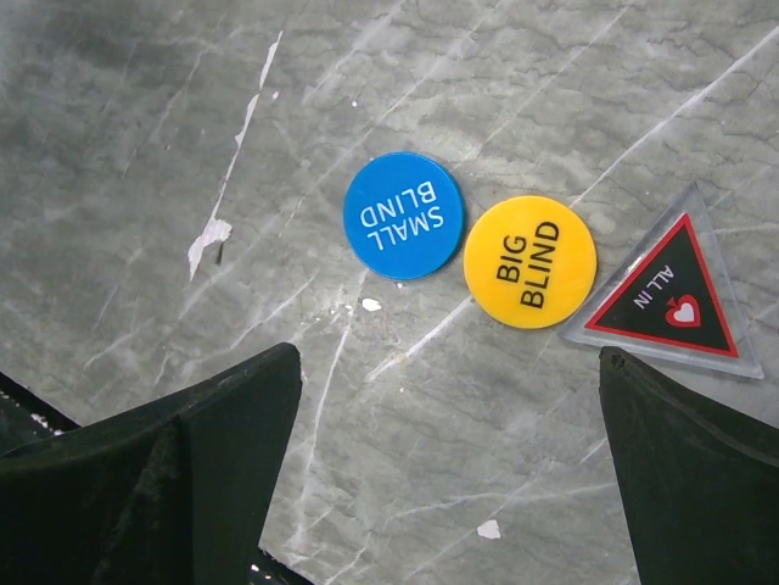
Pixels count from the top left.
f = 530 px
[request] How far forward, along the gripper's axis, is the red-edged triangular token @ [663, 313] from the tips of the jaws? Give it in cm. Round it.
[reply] 3 centimetres
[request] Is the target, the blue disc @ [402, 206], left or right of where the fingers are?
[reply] Left
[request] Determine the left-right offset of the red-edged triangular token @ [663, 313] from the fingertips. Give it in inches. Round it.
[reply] 3 inches to the right
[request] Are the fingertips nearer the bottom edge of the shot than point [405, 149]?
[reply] Yep
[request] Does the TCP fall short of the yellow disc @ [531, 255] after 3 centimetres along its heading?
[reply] Yep
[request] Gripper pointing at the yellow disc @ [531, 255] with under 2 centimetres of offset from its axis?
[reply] Nope
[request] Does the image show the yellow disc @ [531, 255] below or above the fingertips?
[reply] Above
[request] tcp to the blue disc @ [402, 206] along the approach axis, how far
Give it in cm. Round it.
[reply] 8 centimetres
